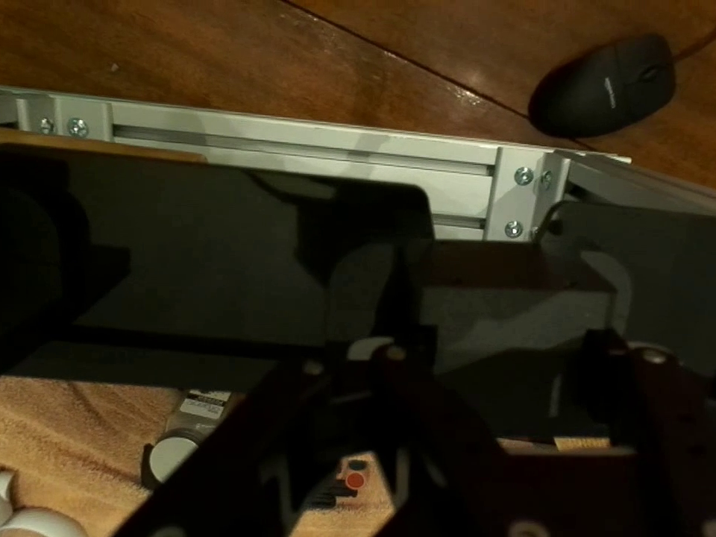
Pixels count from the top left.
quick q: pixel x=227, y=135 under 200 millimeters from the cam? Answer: no
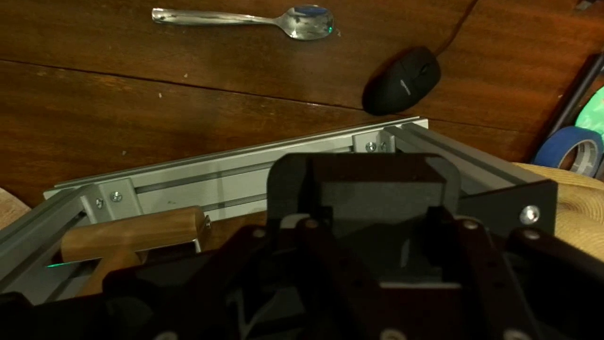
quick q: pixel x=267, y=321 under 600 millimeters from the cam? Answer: yes
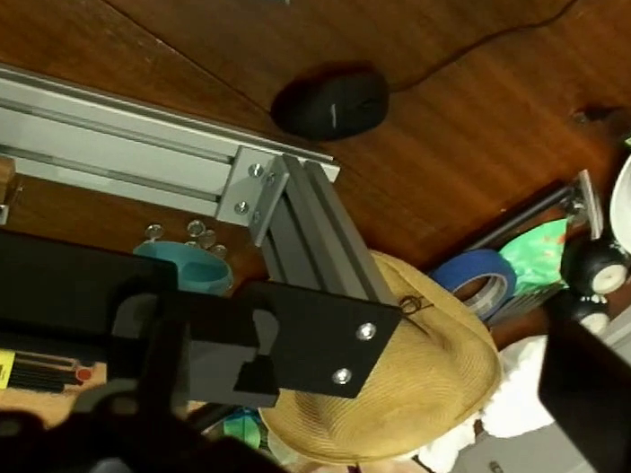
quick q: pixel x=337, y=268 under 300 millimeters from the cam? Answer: no
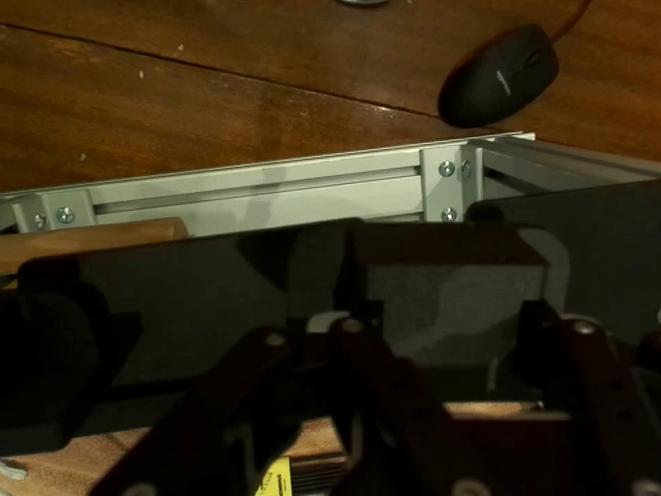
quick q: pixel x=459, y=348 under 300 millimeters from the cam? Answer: yes
